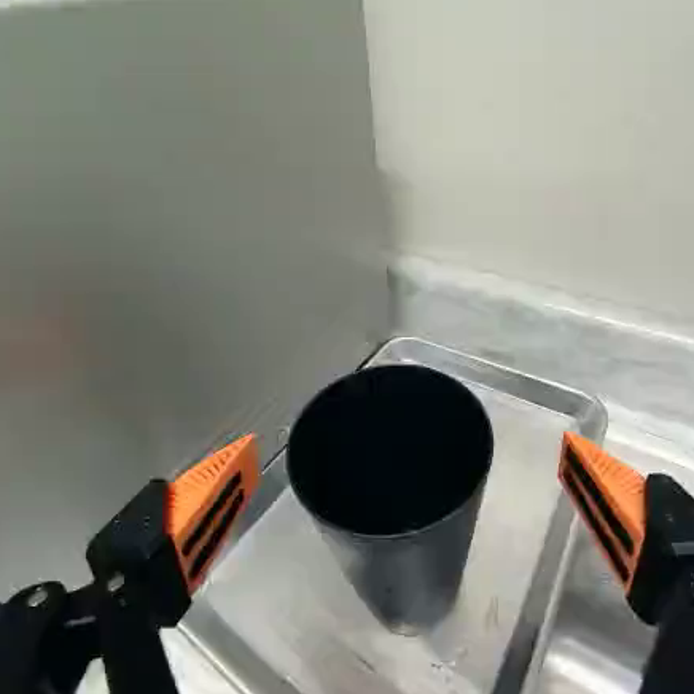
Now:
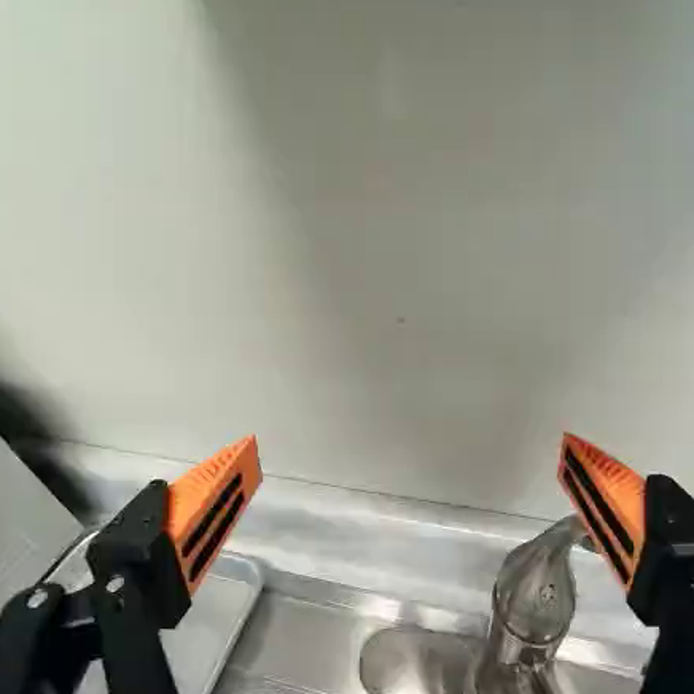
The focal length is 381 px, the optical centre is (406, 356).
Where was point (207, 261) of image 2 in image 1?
out of view
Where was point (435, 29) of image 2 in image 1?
out of view
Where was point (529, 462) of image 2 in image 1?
out of view
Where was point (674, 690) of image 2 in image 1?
on the gripper
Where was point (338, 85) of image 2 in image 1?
out of view
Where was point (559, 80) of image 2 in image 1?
out of view
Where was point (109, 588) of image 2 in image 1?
on the gripper
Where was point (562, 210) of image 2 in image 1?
out of view
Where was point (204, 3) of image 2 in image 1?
out of view
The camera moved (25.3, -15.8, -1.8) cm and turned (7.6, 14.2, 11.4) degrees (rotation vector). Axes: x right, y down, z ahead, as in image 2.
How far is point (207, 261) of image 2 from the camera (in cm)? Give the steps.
Same point in image 1: out of view, so can't triangulate
Estimated depth: about 27.4 cm
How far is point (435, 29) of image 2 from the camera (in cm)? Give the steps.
Same point in image 1: out of view, so can't triangulate
Estimated depth: about 17.3 cm
